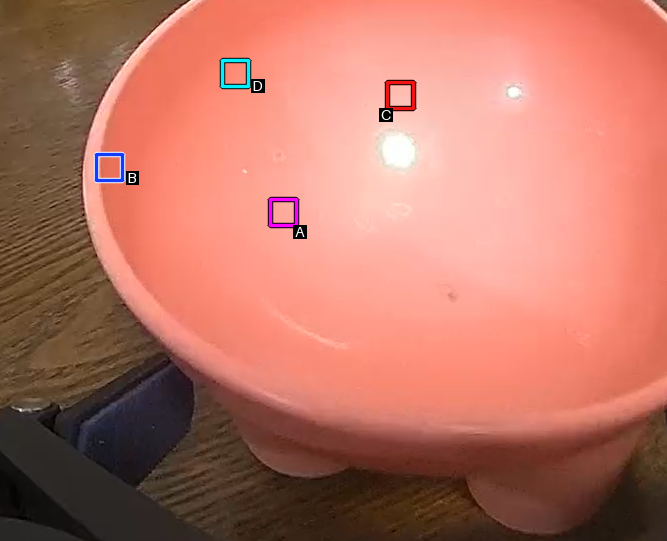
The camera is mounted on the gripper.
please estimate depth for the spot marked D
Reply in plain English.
I'd estimate 15.2 cm.
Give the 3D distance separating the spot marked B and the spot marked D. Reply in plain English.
Close to 4.2 cm.
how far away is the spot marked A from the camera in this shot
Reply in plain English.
That's 15.7 cm.
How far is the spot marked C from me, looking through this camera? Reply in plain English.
Estimated at 16.6 cm.
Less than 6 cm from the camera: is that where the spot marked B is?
No.
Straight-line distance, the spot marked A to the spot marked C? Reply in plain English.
Around 3.9 cm, point to point.
